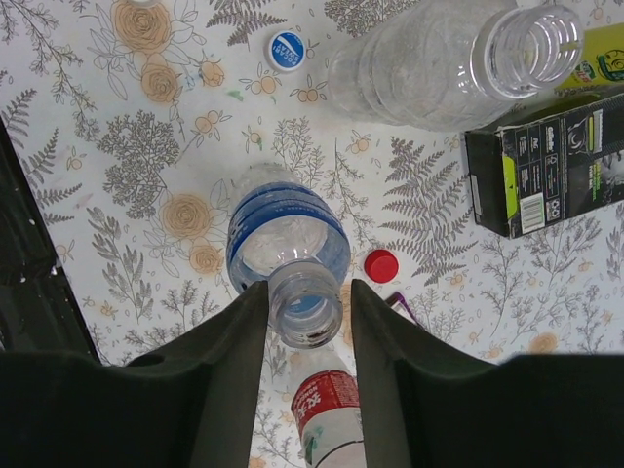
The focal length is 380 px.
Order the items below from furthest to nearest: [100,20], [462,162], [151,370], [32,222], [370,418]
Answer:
1. [462,162]
2. [32,222]
3. [100,20]
4. [370,418]
5. [151,370]

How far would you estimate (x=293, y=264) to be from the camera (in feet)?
0.511

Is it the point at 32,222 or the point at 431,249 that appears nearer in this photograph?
the point at 32,222

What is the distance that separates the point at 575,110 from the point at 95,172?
1.283ft

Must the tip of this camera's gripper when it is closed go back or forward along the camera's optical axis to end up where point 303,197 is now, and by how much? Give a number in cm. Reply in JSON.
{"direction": "forward", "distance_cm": 5.3}

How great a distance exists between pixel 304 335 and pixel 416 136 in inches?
10.02

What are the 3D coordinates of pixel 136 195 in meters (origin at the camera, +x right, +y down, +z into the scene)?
(-0.144, -0.035, 0.310)

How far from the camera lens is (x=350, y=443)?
0.274 metres

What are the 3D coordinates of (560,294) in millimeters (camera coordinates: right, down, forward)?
(287, 66, 439)

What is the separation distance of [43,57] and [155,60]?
7.5 cm

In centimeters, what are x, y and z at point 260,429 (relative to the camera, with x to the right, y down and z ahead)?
(-5.5, 20.6, 41.0)

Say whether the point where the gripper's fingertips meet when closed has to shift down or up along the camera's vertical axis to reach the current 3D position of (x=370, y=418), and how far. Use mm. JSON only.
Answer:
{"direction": "down", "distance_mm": 30}

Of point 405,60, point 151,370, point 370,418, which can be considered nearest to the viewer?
point 151,370

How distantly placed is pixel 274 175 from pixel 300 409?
0.654 feet

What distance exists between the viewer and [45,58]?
270mm

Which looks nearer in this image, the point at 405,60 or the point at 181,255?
the point at 405,60

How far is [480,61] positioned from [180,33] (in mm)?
231

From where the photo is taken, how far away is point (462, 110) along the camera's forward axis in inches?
6.48

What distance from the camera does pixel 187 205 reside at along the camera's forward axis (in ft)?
1.055

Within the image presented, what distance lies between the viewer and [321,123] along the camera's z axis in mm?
323

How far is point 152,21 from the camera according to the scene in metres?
0.276

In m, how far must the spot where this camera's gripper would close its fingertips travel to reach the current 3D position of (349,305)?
0.243

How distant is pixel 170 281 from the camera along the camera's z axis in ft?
1.111

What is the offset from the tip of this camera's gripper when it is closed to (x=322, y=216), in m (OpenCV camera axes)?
(0.006, -0.029, 0.032)

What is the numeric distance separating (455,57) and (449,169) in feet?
0.728

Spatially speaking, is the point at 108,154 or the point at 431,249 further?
the point at 431,249

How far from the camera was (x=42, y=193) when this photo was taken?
0.969ft
